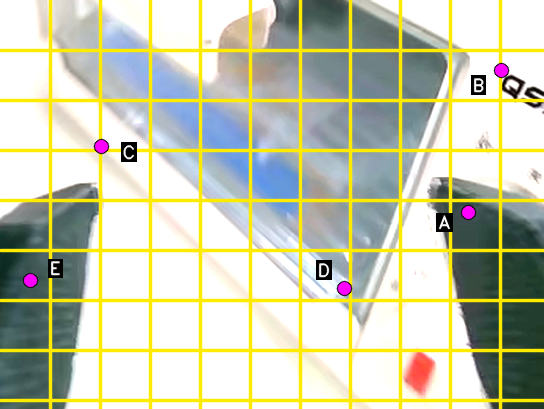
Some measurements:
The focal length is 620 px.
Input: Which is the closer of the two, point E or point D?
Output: point E
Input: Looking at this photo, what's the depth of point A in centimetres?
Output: approximately 9.2 centimetres
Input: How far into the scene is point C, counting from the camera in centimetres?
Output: approximately 37.1 centimetres
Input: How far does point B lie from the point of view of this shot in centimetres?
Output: approximately 15.2 centimetres
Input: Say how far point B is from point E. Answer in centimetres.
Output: approximately 12.3 centimetres
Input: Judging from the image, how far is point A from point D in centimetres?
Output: approximately 16.7 centimetres
